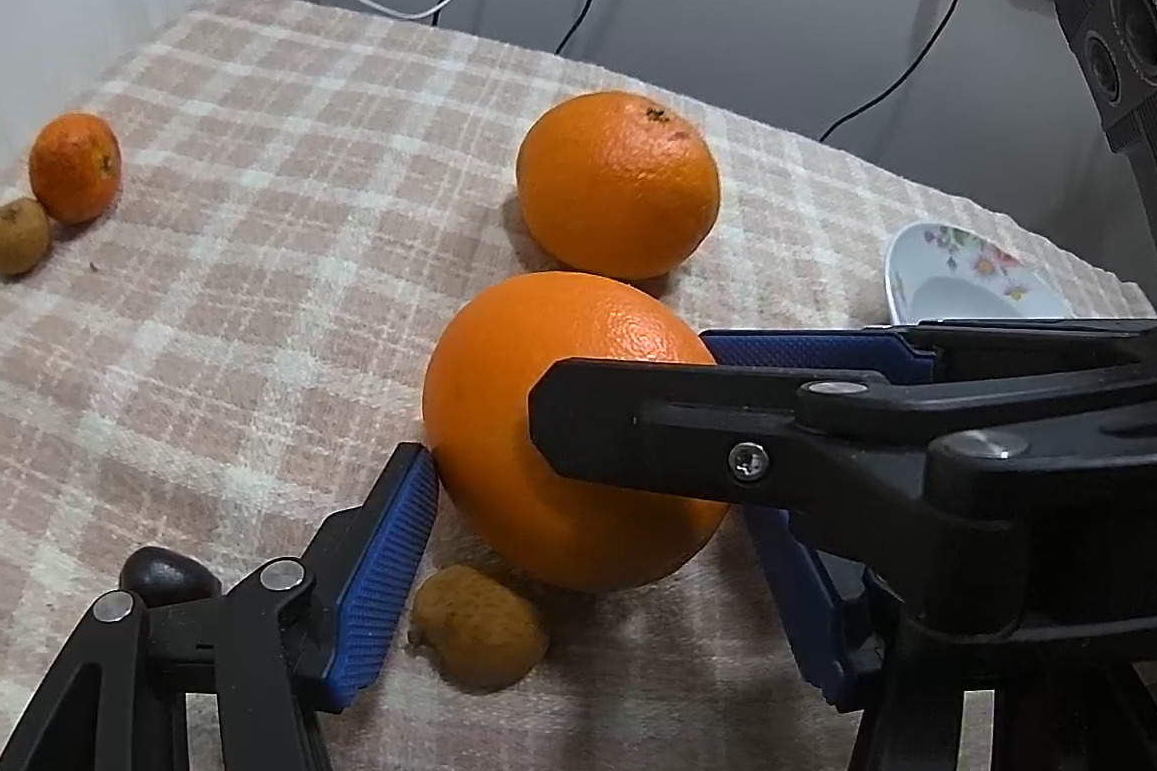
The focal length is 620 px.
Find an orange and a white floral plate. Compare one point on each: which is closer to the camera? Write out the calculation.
Orange: at (615, 177), depth: about 19.3 cm
White floral plate: at (943, 272), depth: about 26.9 cm
Compare the depths: 19.3 < 26.9
Answer: orange
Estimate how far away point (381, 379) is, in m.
0.168
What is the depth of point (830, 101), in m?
0.512
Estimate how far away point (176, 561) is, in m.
0.101
